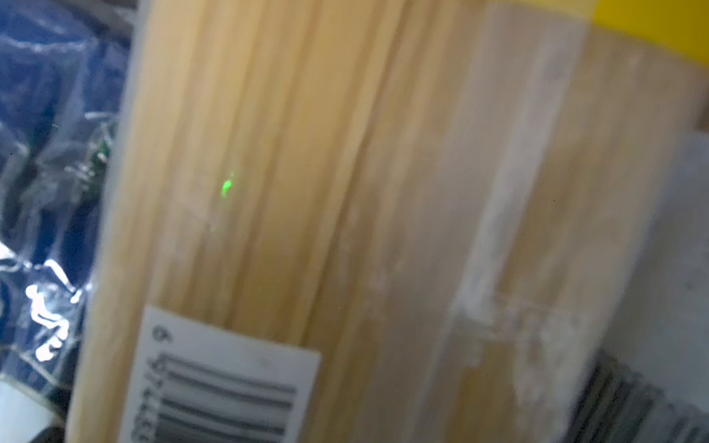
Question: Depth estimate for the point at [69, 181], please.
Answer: 72mm.

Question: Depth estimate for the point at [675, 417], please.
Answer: 81mm.

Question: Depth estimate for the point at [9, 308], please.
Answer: 76mm.

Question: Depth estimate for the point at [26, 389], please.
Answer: 79mm.

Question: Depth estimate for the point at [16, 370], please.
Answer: 79mm.

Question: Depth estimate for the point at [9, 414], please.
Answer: 81mm.

